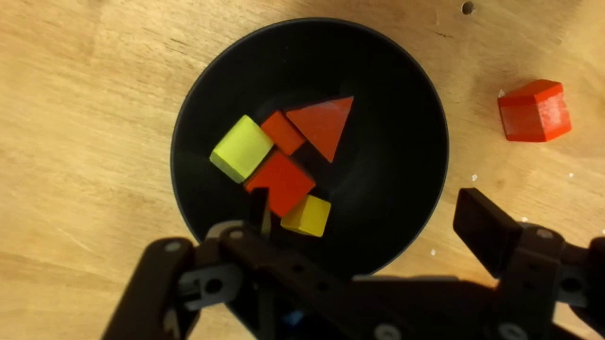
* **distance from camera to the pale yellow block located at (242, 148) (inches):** 8.9
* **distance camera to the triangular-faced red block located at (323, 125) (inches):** 9.0
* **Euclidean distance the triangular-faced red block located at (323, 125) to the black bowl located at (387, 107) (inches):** 2.2
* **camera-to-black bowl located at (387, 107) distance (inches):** 9.9
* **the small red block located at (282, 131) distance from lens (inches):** 9.0
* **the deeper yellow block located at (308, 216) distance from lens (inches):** 9.9
